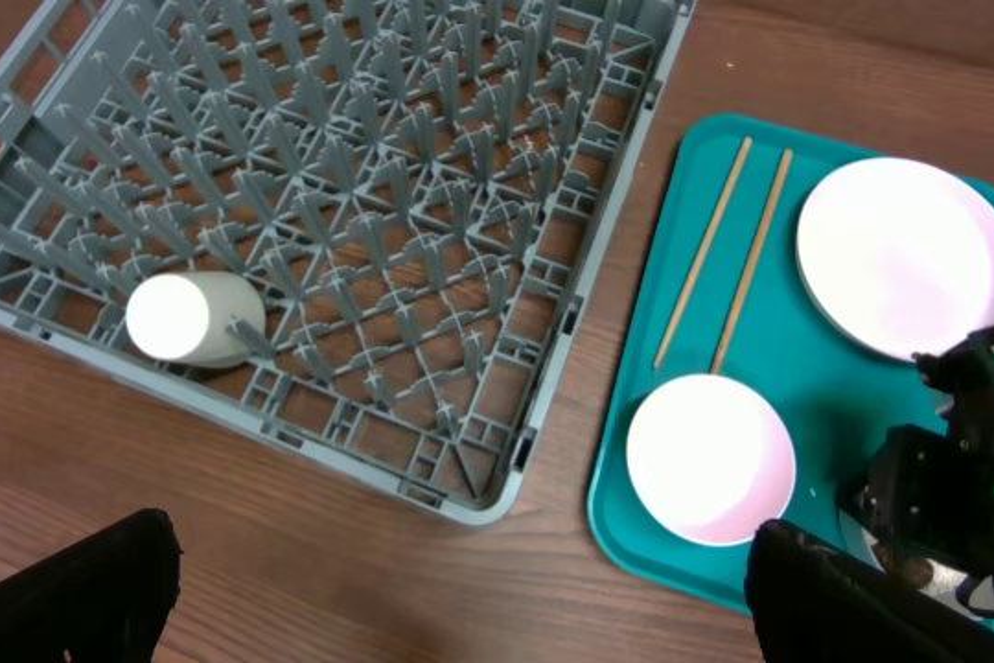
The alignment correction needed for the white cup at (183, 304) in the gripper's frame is 186mm left and 83mm down.
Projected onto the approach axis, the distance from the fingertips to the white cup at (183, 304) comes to 289mm.
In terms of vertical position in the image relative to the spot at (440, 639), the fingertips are further up.
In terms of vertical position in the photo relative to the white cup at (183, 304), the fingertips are further down.
